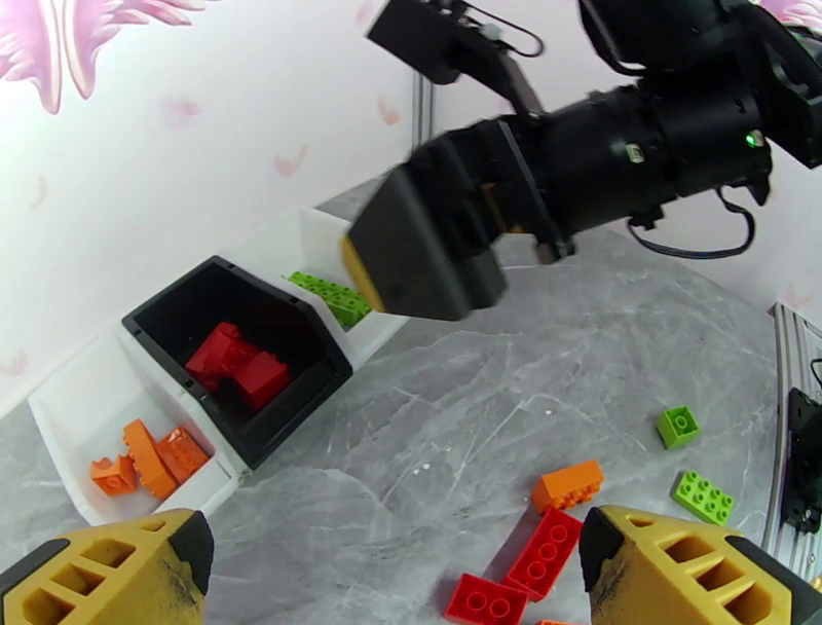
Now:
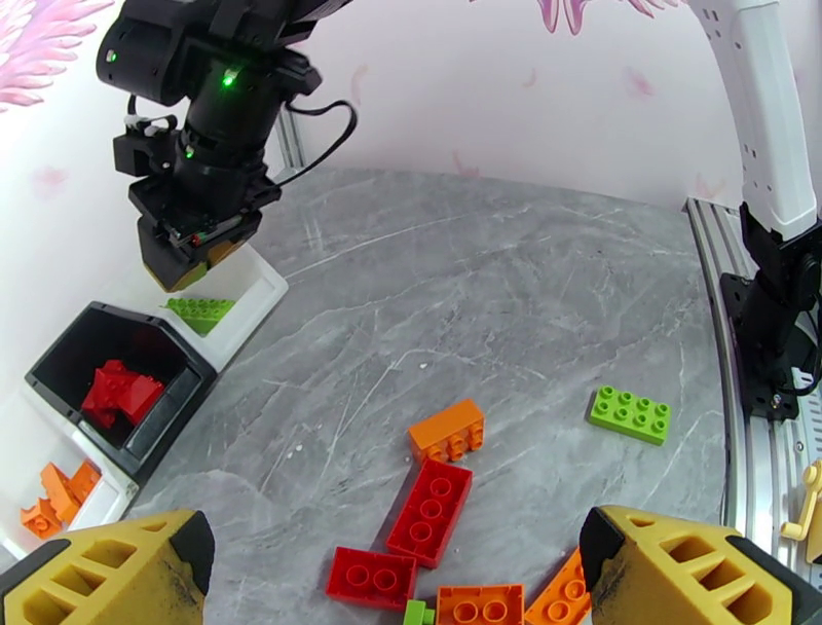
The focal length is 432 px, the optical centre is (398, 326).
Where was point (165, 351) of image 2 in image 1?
[301, 335]
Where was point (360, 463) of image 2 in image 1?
[483, 493]
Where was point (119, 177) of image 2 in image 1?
[255, 126]
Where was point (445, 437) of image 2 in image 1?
[571, 490]
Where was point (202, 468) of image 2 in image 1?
[320, 464]
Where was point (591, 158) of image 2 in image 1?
[706, 240]
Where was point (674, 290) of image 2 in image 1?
[753, 393]
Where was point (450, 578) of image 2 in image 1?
[545, 612]
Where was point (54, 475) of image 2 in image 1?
[143, 435]
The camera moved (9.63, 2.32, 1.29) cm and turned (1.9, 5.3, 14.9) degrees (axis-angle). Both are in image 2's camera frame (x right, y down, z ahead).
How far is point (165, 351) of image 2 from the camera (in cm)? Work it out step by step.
Match in image 1: (301, 335)
Lens distortion: too large to triangulate
Depth by eye ≈ 33.6 cm
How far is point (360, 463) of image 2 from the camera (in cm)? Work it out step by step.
Match in image 1: (483, 493)
Lens distortion: too large to triangulate
Depth by eye ≈ 29.5 cm
